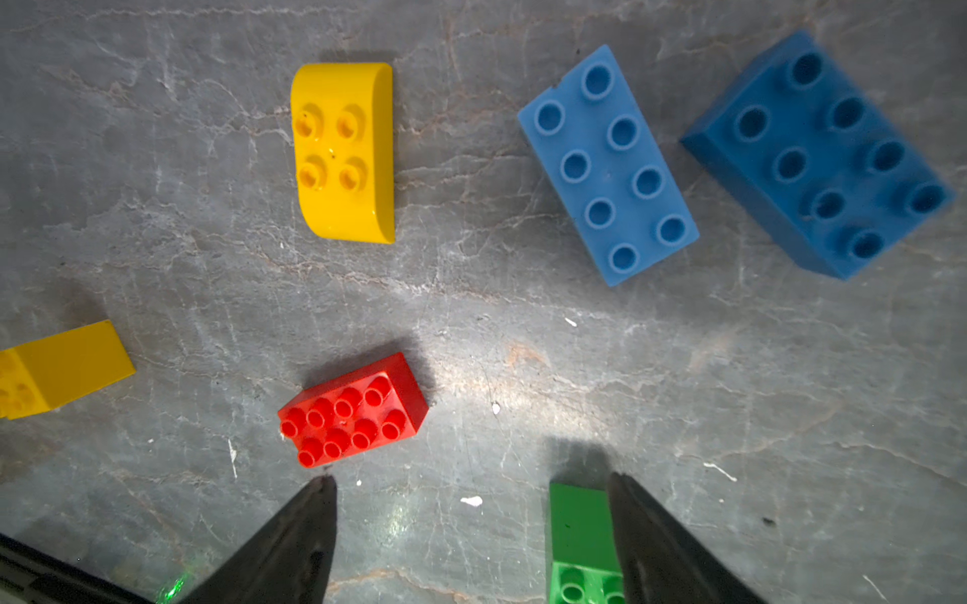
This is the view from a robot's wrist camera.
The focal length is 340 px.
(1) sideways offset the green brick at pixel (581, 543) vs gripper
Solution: 4.3 cm right
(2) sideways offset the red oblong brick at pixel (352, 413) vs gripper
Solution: 5.4 cm left
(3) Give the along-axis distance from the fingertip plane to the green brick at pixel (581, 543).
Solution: approx. 2.0 cm
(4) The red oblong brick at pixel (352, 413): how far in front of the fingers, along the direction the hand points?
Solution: approx. 4.9 cm
